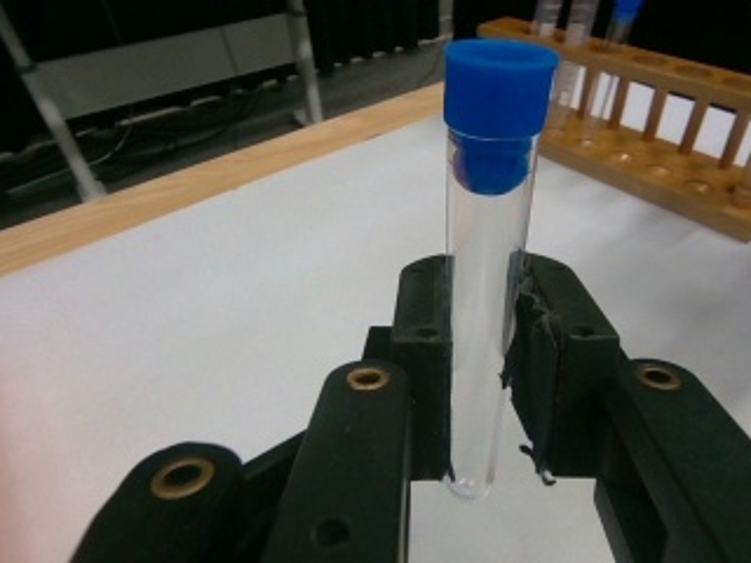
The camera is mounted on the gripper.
Query: Turned upside down by a half turn, would the image show the wooden rack at <726, 193> in its left half?
Result: yes
Query: Suppose a fan blew on the wooden rack at <726, 193> from the side that faces away from the centre of the picture. Which way would it get pushed, left or right?
Result: left
